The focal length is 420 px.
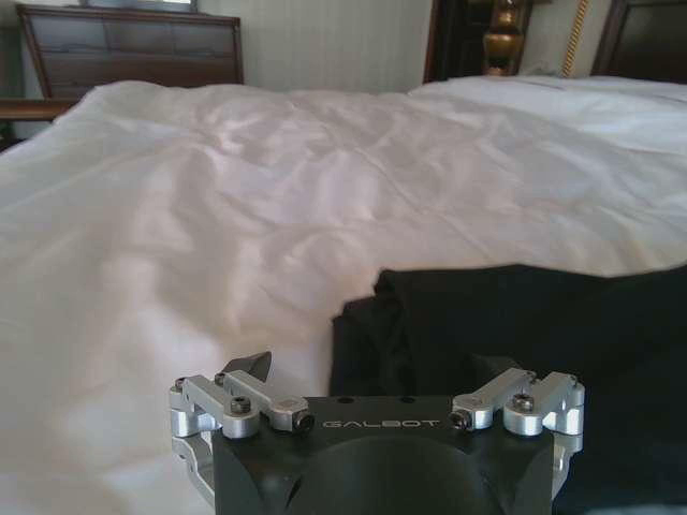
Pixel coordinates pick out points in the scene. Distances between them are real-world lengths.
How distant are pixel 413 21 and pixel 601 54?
179.8 centimetres

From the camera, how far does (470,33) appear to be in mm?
3331

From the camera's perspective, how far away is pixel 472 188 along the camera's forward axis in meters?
0.53

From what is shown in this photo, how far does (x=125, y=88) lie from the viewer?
114.2cm

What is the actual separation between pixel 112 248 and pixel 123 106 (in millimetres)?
770

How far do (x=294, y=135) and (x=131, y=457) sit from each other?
0.62m

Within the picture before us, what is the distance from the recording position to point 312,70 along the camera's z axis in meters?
3.26

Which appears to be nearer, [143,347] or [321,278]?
[143,347]

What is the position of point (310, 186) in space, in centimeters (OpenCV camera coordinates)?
(-4.1, -9.3, 50.7)

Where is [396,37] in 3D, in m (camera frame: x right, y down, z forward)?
(0.409, -1.805, 3.350)

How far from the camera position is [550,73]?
209.4cm

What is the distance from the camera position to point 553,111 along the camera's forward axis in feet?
3.56

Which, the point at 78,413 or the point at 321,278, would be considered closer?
the point at 78,413

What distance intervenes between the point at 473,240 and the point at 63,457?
0.32 m

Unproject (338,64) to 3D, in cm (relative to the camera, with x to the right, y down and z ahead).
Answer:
(-5.2, -156.1, 330.9)

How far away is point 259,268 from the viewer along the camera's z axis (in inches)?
12.38

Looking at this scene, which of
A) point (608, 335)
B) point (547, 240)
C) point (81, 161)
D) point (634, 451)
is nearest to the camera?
point (634, 451)

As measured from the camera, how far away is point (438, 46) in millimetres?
3363

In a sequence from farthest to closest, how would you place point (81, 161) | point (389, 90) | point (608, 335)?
point (389, 90)
point (81, 161)
point (608, 335)

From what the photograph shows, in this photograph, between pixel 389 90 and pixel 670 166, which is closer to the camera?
pixel 670 166

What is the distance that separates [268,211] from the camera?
44.8 centimetres

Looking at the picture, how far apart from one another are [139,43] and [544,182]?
2.64 metres

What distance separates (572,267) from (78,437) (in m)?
0.36
